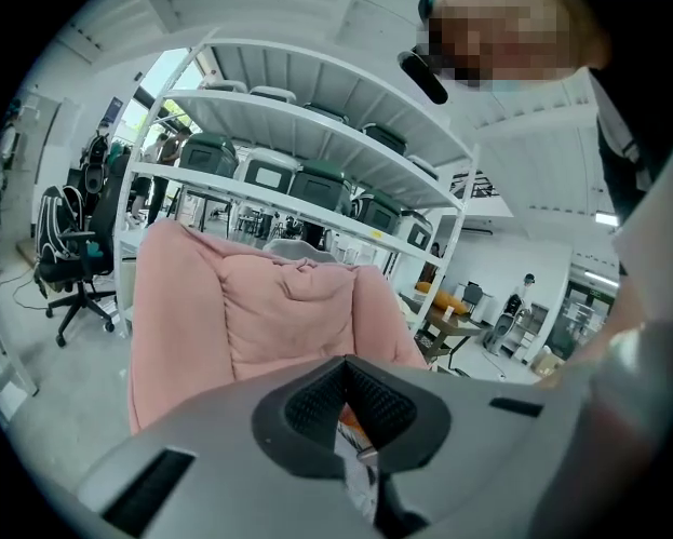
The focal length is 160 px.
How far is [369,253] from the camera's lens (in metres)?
3.672

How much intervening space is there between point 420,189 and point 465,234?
13.821ft

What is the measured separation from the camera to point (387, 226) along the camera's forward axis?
36.30 inches

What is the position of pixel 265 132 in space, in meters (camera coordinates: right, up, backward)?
(-0.448, 0.857, -0.800)

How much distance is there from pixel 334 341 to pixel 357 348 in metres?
0.090

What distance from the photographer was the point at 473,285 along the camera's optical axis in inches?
116.70

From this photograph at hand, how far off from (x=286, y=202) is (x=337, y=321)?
527mm

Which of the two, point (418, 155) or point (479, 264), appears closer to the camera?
point (418, 155)

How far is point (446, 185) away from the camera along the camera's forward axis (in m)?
1.260

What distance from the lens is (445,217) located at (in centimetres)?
380.3

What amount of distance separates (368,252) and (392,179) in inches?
107.91

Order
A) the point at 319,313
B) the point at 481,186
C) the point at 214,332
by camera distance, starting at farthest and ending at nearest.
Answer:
the point at 481,186 → the point at 319,313 → the point at 214,332

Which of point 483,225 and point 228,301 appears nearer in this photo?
point 228,301

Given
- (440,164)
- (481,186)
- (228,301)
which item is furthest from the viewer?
(481,186)

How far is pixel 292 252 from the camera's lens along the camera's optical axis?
1305 millimetres

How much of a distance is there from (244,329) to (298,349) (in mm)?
128

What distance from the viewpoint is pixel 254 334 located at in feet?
0.807

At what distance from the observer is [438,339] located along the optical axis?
1.037 metres

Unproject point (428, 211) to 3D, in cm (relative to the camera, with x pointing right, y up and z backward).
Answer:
(78.2, 50.3, -124.2)

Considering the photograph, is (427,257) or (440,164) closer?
(427,257)

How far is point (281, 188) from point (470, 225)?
4.717m

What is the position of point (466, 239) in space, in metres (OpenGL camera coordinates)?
(3.579, 0.854, -3.762)

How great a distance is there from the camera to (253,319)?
24.7 cm
